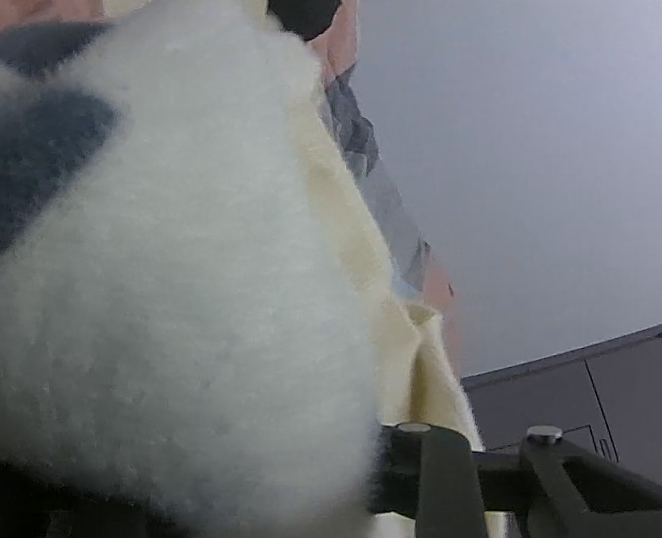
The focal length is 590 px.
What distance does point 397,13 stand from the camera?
5.413ft

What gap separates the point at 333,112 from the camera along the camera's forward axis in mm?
726

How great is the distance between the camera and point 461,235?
6.361ft

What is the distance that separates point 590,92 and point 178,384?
187.8cm

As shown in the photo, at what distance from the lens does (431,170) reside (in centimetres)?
185.7

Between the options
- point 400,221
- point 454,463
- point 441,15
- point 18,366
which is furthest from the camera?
point 441,15

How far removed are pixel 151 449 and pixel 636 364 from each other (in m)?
2.112

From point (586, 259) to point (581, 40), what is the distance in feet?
2.383

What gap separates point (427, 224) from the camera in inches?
76.16

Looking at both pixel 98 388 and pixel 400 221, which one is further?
pixel 400 221

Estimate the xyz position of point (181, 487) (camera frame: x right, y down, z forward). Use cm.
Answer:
(-2.1, 3.2, 8.0)

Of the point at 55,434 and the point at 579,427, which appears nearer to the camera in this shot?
the point at 55,434

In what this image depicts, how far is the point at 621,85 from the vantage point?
1.643 metres

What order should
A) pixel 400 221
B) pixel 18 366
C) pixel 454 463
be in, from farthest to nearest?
pixel 400 221, pixel 454 463, pixel 18 366

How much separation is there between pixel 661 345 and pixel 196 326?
7.148 feet

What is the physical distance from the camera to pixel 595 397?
181.7cm

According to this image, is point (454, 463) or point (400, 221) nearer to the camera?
point (454, 463)

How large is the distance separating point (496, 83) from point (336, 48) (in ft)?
3.575

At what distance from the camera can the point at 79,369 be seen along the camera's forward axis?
7.4 centimetres

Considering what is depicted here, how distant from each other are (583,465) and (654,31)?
191.0 centimetres

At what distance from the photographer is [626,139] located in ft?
5.626

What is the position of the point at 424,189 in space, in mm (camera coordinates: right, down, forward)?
(301, -252, 1888)

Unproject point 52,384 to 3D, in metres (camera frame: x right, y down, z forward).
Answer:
(-0.037, 0.016, 0.073)
